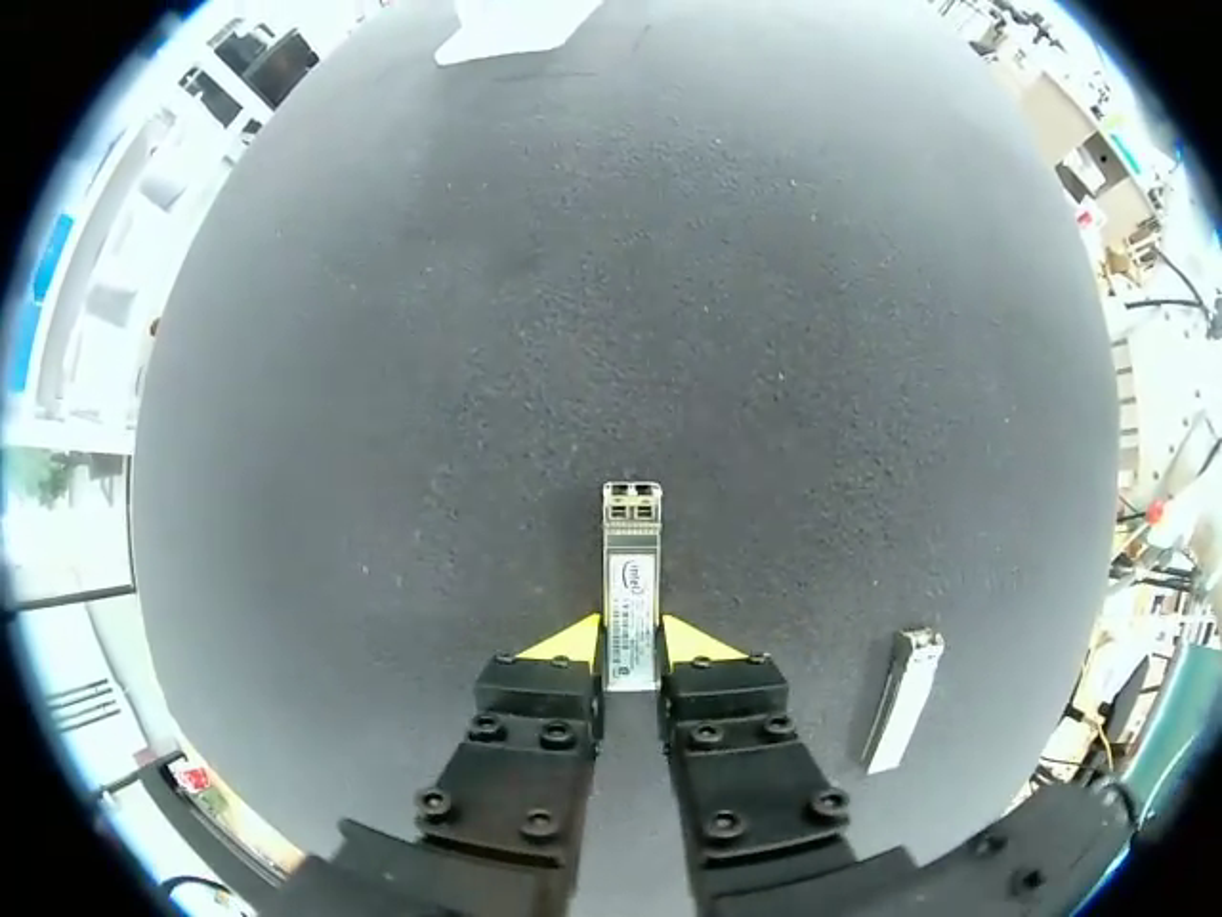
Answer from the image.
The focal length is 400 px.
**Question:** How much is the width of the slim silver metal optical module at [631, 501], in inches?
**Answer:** 0.5 inches

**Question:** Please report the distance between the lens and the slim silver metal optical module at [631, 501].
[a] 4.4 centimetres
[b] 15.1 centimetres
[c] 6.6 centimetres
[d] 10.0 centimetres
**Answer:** d

